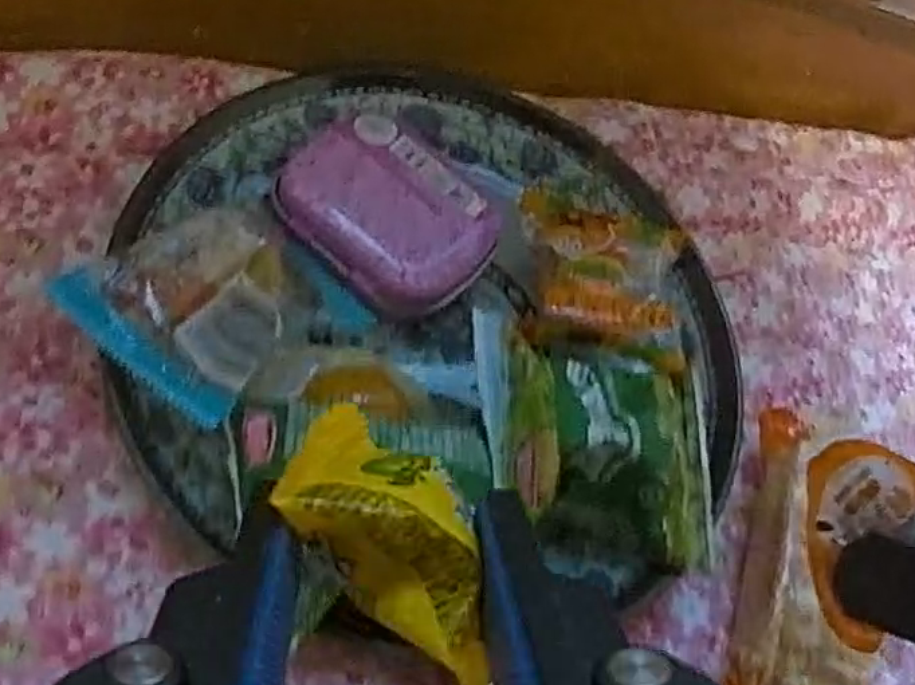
<question>Should the orange cup be moved right or left so that it lands in the horizontal middle of the photo?</question>
<answer>left</answer>
<question>Someone wants to drag the dark round plate at <691, 275> to the yellow candy packet. Do they drag it right or left in the picture?</question>
<answer>left</answer>
<question>To reach the dark round plate at <691, 275>, which way would the purple case at <384, 215> need to slide across the image, right or left?</question>
<answer>right</answer>
<question>Suppose the yellow candy packet doesn't move. Would the dark round plate at <691, 275> have to travel farther from the camera or closer to the camera to reach it?</question>
<answer>closer</answer>
<question>Imagine the robot picked up the purple case at <384, 215> and placed it at the yellow candy packet. Would it have moved the object closer to the camera or farther from the camera?</question>
<answer>closer</answer>
<question>Assuming the purple case at <384, 215> stays put, should the orange cup be carried down or up in the picture to reach it?</question>
<answer>up</answer>
<question>Thinking about the orange cup, would the purple case at <384, 215> need to go farther away from the camera or closer to the camera to end up in the same spot?</question>
<answer>closer</answer>
<question>With the gripper camera view in mind, would the purple case at <384, 215> be wider than 0.1 metres? (yes/no)</question>
<answer>no</answer>
